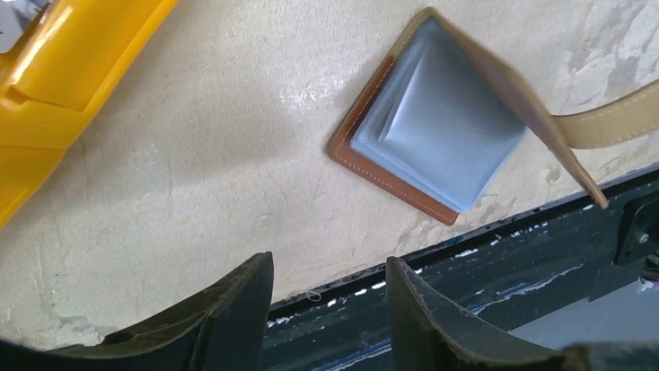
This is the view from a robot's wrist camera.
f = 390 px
Q1. Compute the lateral displacement of the pale grey credit card from the center of the fingertips. [millimetres]
A1. Left 95 mm.

Q2. tcp to the pale grey credit card along the approach axis, how far
[millimetres]
A2. 39 mm.

